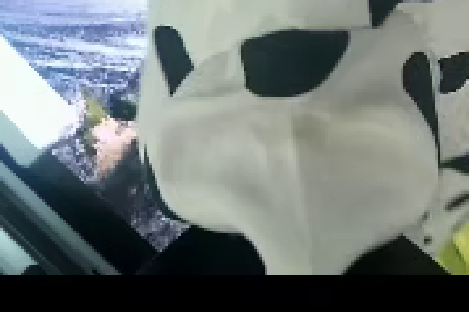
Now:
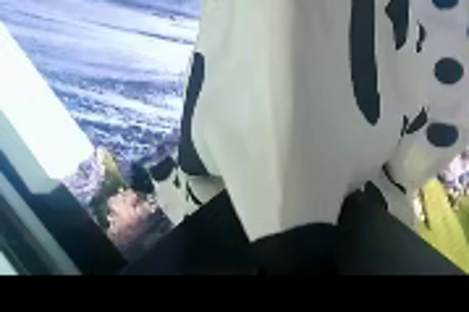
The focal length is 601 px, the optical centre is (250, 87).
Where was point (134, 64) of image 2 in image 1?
[92, 9]
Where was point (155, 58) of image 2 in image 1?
[111, 2]
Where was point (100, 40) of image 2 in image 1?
out of view
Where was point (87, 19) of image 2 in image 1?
out of view
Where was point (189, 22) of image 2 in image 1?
out of view
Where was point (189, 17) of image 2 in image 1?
out of view
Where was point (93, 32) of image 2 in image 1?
out of view
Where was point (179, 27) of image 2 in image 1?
out of view
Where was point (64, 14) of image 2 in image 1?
out of view
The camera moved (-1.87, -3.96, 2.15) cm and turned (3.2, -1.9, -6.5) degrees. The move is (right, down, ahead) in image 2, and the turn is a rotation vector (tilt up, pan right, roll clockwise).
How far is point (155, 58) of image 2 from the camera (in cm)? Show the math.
Match in image 1: (111, 2)
Lens distortion: small
Corrected for the turn = (111, 2) rotated by (-3.2, 1.9, 6.5) degrees = (141, 23)
Shift in y = 23 - 58 = -35 px
Pixels from centre = 23 - 87 = -64 px
Depth = (focal length · move down - pixels from centre · move ahead) / shift = (601 · (-3.96) - (-64) · 2.15) / (-35) = (-2379.96 - (-137.6)) / (-35) = -2242.36 / (-35) = 64.1 cm
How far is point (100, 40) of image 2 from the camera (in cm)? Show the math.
Match in image 1: out of view, so can't triangulate
Depth by eye ≈ 63.5 cm
